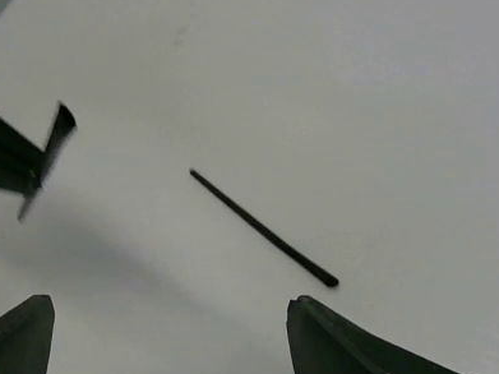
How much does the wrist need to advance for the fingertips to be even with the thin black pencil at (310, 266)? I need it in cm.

15 centimeters.

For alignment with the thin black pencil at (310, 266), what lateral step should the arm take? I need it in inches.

4 inches right.

